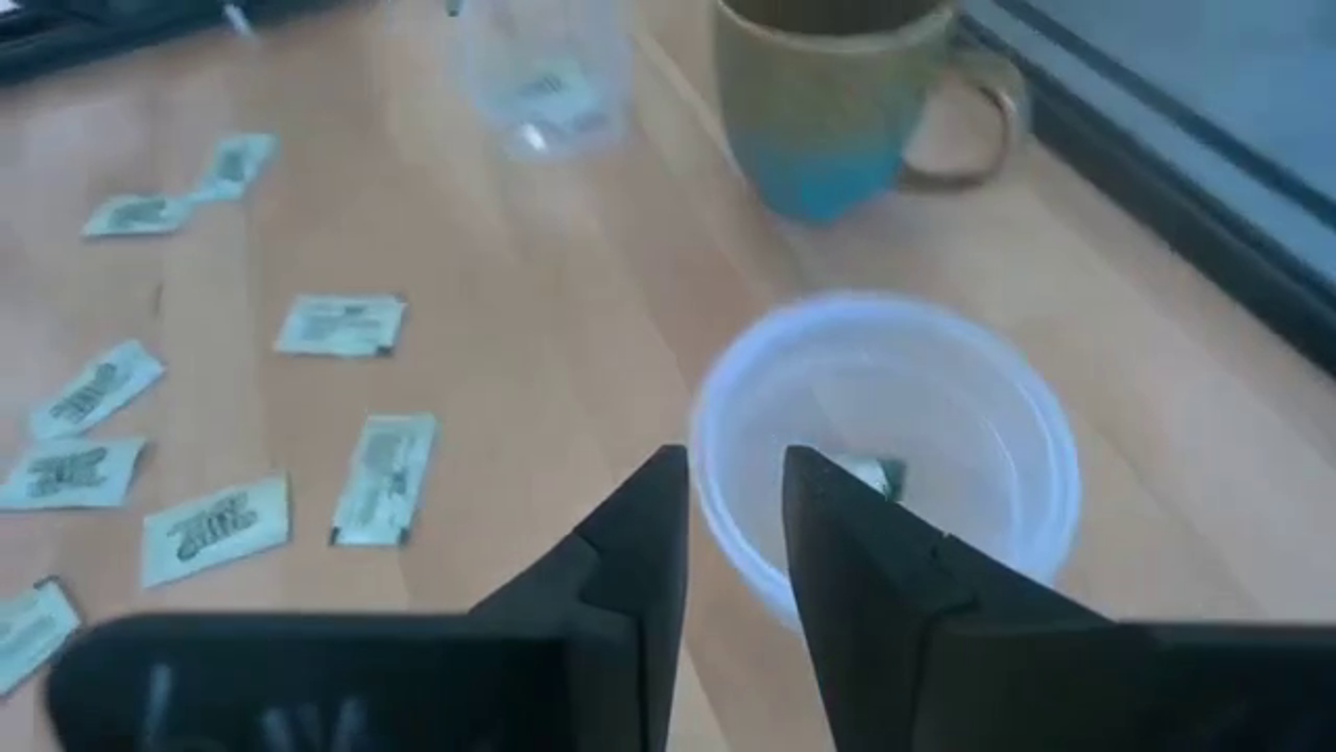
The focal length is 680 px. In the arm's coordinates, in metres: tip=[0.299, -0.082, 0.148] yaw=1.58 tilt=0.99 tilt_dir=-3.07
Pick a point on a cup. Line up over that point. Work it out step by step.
Cup: at (823, 92)
Going straight down, the gripper lands at: (737, 693)
Gap right in the image: about 0.048 m
Gap up in the image: about 0.201 m
Image right, in the arm's axes = (cos(yaw), sin(yaw)) = (cos(1.58), sin(1.58)) = (-0.009, 1.000)
Image up, in the arm's axes = (-sin(yaw), cos(yaw)) = (-1.000, -0.009)
Move = gap right * image right + gap up * image up = 0.048 * (-0.009, 1.000) + 0.201 * (-1.000, -0.009) = (-0.201, 0.046) m
New position = tip + move = (0.299, -0.082) + (-0.201, 0.046) = (0.098, -0.036) m
Length of the move = sqrt((-0.201)^2 + 0.046^2) = 0.206 m
Lined up before the move (within 0.02 m)? 0.206 >= 0.02, so no
